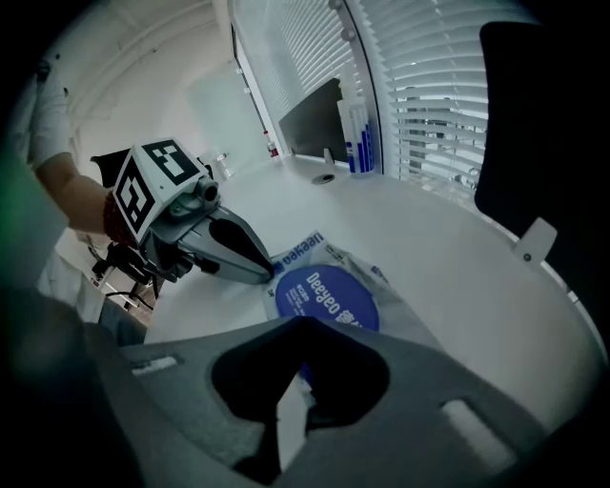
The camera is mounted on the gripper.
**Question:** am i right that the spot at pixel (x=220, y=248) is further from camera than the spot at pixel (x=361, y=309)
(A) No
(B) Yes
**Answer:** B

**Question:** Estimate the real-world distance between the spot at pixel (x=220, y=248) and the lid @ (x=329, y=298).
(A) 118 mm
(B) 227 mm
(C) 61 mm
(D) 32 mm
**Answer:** A

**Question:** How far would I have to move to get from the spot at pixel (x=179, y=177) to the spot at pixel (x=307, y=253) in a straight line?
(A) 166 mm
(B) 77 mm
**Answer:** A

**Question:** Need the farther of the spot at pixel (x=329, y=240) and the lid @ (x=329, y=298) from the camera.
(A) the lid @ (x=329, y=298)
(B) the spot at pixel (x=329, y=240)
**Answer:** B

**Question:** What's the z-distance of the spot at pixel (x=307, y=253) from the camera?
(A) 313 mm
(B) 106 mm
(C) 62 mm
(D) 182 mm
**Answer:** D

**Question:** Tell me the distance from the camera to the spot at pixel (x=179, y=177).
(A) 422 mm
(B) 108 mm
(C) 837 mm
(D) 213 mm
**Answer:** B

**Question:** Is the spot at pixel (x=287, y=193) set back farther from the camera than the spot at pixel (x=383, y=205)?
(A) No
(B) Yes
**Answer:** B

